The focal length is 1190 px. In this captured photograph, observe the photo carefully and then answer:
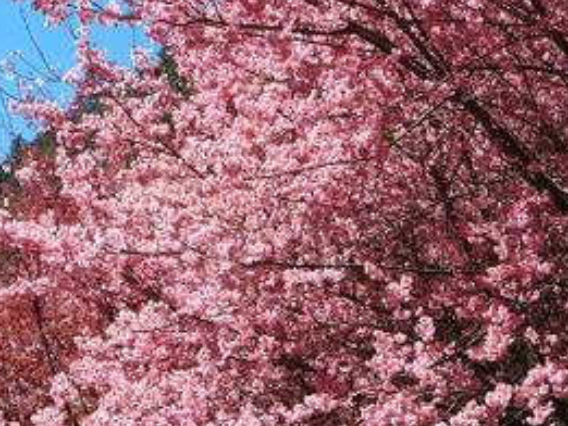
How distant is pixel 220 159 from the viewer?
20.0 feet

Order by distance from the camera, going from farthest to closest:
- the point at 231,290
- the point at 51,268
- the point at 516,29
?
the point at 51,268, the point at 231,290, the point at 516,29

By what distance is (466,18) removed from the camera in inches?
206

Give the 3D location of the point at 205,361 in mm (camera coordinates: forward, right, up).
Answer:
(6635, -436, -824)

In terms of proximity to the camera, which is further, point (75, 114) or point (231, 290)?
point (75, 114)

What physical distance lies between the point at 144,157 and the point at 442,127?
2544 mm

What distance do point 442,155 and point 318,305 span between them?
1078 mm

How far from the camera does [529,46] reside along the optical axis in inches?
207

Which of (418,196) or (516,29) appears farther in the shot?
(418,196)

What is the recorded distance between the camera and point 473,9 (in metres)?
4.92

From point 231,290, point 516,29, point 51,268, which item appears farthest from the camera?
point 51,268

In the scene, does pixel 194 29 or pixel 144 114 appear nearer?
pixel 194 29

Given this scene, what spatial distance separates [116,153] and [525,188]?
9.25 ft

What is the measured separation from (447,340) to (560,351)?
73 centimetres

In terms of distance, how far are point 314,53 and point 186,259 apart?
159 centimetres

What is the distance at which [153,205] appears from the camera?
656 cm

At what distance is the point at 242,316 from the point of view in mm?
6250

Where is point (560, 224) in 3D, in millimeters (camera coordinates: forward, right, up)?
(5805, 1282, -50)

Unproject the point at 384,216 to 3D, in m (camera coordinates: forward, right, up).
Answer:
(6.15, 0.50, -0.01)

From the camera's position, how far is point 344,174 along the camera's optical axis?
19.7 ft

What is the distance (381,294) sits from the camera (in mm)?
6234

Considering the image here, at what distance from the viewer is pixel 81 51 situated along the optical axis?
7519 millimetres

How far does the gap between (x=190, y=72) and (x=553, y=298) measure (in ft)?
8.19
